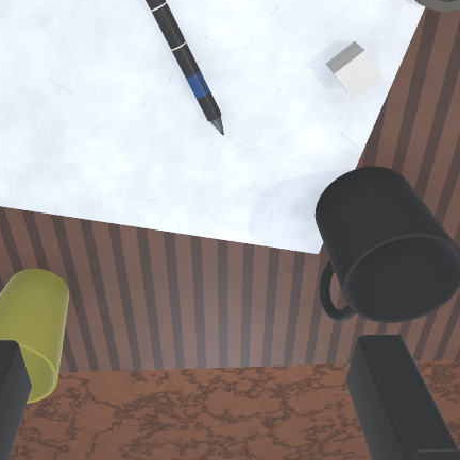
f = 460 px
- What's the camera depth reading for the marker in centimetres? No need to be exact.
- It's about 33 centimeters away.
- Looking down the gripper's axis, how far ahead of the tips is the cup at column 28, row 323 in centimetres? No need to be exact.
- The cup at column 28, row 323 is 20 centimeters ahead.
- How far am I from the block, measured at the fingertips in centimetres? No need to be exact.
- It measures 27 centimeters.
